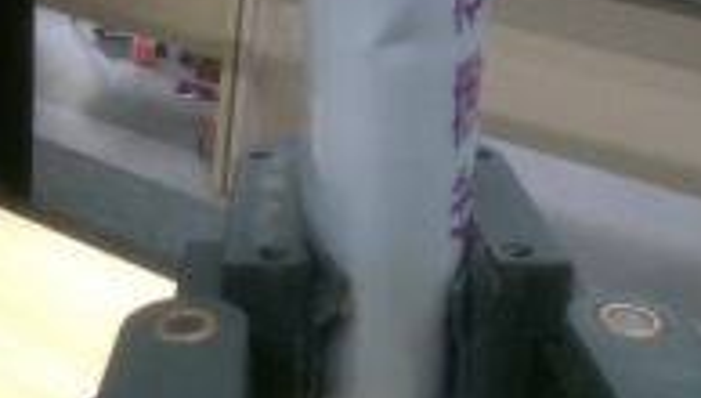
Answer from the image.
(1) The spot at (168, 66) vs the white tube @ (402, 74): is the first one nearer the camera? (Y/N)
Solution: N
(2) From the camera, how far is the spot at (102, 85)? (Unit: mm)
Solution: 2257 millimeters
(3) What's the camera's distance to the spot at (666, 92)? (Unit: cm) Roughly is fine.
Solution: 139 centimeters
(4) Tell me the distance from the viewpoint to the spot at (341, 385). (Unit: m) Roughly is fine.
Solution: 0.08 meters
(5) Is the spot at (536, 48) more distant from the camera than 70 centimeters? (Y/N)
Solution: Y
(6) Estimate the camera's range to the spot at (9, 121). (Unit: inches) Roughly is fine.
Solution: 53 inches
